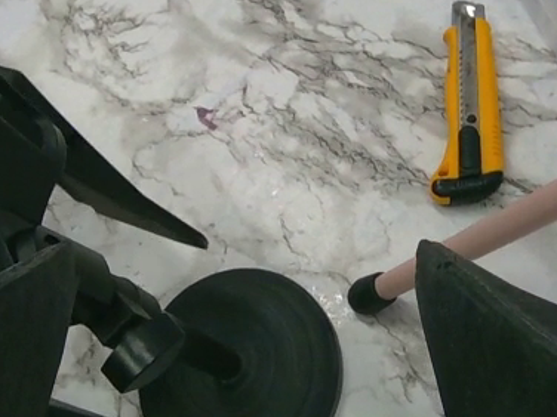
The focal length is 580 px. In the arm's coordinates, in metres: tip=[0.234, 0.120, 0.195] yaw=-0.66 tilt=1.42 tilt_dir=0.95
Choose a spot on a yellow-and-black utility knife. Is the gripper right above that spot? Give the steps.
Yellow-and-black utility knife: pixel (470, 173)
Where the gripper would land: (353, 394)
Error right in the image ≈ 0.077 m
Error up in the image ≈ 0.106 m
Image right, in the arm's axes = (cos(yaw), sin(yaw)) = (cos(-0.66), sin(-0.66)) = (0.790, -0.613)
Image up, in the arm's axes = (-sin(yaw), cos(yaw)) = (0.613, 0.790)
Move = error right * image right + error up * image up = 0.077 * (0.790, -0.613) + 0.106 * (0.613, 0.790) = (0.126, 0.037) m
Target = tip + move = (0.234, 0.120) + (0.126, 0.037) = (0.360, 0.157) m
Length of the move = sqrt(0.126^2 + 0.037^2) = 0.131 m
Lined up (within 0.02 m)? 0.131 >= 0.02, so no
